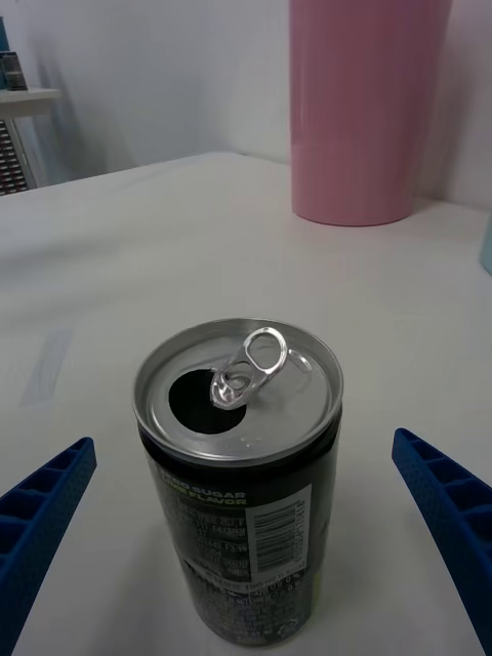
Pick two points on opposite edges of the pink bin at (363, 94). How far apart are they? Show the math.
Actual size ≈ 14.4 cm
Edge pixels: (291, 112), (429, 112)
Size in the image = 429 - 291 = 138 px
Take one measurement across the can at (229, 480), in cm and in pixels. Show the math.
Actual size ≈ 4.5 cm
Edge pixels: (153, 478), (333, 485)
Size in the image = √((333 - 153)² + (485 - 478)²) = 180 px
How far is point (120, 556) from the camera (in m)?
0.166
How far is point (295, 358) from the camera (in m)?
0.105
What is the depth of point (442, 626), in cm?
13.9
